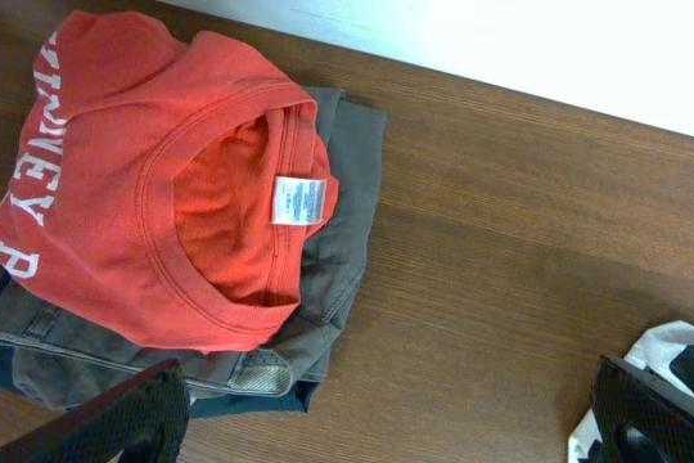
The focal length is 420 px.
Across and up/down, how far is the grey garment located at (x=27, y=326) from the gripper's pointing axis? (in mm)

It's 251 mm to the left and 110 mm down in the gripper's frame.

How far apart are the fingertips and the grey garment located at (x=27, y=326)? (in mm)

About 315 mm.

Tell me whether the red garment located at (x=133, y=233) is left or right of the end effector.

The red garment located at (x=133, y=233)? left.

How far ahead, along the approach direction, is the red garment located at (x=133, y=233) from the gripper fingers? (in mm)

About 179 mm, forward only.

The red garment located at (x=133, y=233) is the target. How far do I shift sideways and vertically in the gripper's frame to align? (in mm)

Aligning the claw with the red garment located at (x=133, y=233) in gripper coordinates takes 175 mm to the left and 51 mm down.

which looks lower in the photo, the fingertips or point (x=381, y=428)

In the photo, point (x=381, y=428) appears lower than the fingertips.

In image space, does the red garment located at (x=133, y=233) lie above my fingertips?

Yes.

